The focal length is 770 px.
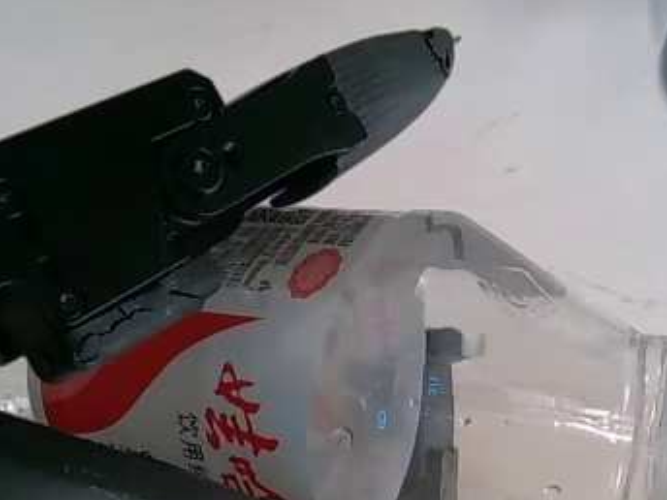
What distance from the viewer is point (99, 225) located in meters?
0.08

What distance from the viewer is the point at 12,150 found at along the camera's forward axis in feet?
0.26

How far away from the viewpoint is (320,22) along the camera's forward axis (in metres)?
0.26

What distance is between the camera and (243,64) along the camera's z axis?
0.26m
